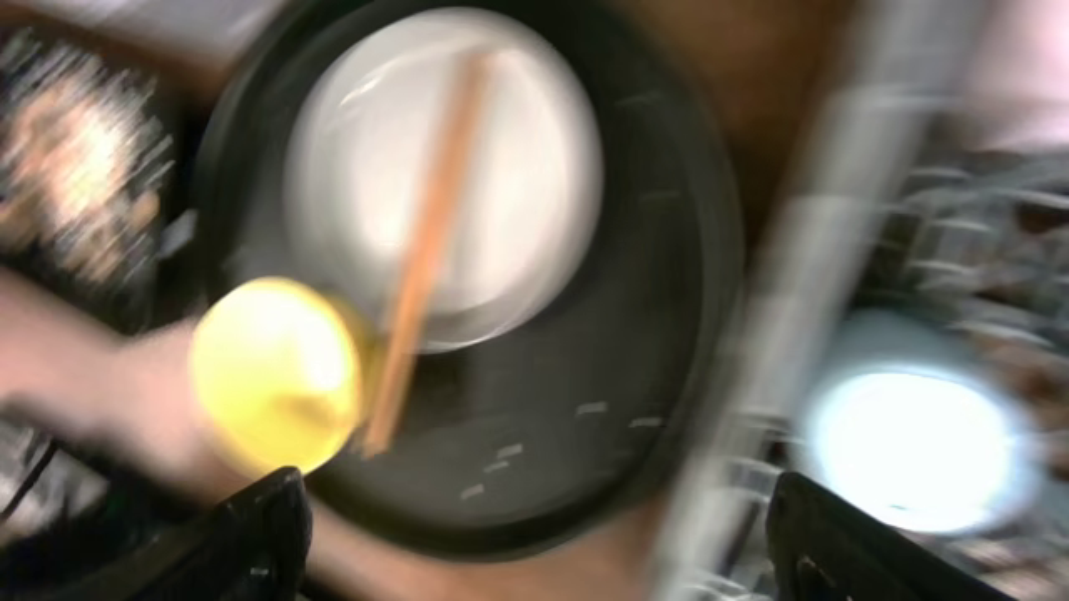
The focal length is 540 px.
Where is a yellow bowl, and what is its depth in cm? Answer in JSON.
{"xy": [273, 353], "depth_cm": 36.4}
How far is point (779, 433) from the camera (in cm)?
18.9
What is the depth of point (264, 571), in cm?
8.2
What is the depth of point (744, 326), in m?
0.266
